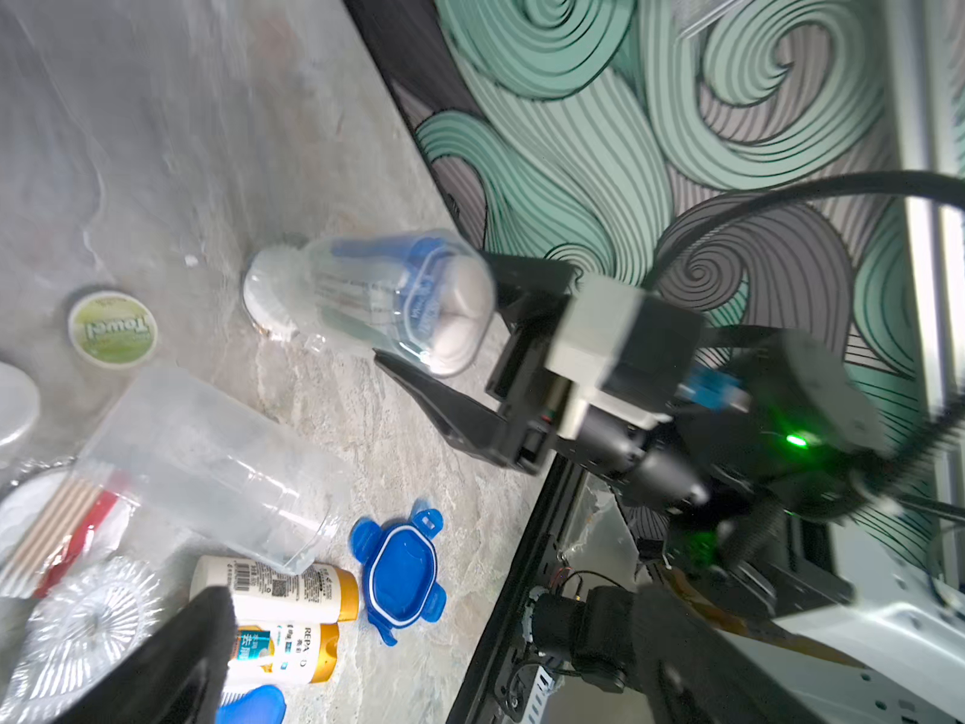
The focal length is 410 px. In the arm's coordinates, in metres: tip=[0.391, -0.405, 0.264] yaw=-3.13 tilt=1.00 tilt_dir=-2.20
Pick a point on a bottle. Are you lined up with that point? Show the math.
Bottle: at (280, 652)
Going straight down, the gripper lands at: (177, 527)
Gap right in the picture ≈ 0.070 m
Gap up in the picture ≈ -0.080 m
Picture right, in the arm's axes = (cos(yaw), sin(yaw)) = (cos(-3.13), sin(-3.13)) = (-1.000, -0.012)
Picture up, in the arm's axes = (-sin(yaw), cos(yaw)) = (0.012, -1.000)
Move = gap right × picture right + gap up × picture up = 0.070 × (-1.000, -0.012) + (-0.080) × (0.012, -1.000) = (-0.071, 0.079) m
Target = tip + move = (0.391, -0.405) + (-0.071, 0.079) = (0.320, -0.326) m
Distance to move = √((-0.071)² + 0.079²) = 0.106 m
Lined up (within 0.02 m)? 0.106 ≥ 0.02, so no
